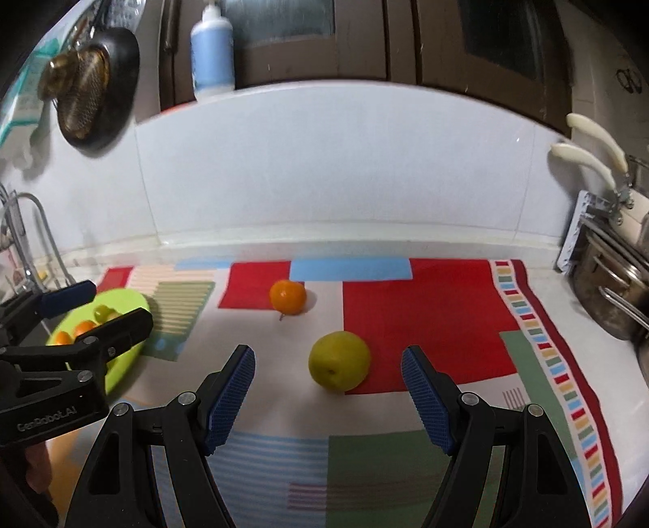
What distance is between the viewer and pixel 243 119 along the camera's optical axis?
9.93 inches

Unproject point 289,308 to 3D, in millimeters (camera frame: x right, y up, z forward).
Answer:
(-42, -31, 262)

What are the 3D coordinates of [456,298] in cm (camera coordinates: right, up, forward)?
(15.9, -2.4, 28.0)

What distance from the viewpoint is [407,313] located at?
10.52 inches

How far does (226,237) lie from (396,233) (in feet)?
0.800

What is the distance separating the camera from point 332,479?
0.438 ft

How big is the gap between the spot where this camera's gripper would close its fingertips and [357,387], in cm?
9.3

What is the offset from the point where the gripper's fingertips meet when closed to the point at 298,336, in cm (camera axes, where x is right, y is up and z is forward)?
(-3.1, -2.2, 12.1)

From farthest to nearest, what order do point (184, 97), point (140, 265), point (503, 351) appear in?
1. point (140, 265)
2. point (184, 97)
3. point (503, 351)

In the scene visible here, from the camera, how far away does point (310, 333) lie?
0.830ft

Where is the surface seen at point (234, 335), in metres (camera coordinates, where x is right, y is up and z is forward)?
(-0.101, -0.061, 0.251)

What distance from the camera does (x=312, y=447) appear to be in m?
0.155

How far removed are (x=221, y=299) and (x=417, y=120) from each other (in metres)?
0.333

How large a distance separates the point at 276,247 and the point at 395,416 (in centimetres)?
25.8

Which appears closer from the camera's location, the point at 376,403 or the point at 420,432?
the point at 420,432

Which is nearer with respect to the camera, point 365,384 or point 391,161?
point 365,384

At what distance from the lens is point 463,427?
2.41 inches

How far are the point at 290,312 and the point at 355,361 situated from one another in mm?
111

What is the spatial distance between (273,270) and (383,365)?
19.0 centimetres

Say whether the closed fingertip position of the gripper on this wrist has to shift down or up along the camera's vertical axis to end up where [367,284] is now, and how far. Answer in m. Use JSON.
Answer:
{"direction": "up", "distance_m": 0.030}

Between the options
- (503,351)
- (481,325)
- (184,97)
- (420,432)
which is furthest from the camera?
(184,97)

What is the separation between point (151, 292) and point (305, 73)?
1.297ft

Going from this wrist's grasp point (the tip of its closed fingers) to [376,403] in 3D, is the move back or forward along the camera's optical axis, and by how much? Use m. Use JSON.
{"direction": "forward", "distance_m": 0.056}

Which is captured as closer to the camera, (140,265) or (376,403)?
(376,403)

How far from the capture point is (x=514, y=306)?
0.866 ft

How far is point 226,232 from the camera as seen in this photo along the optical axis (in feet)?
1.129

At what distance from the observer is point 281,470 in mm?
138
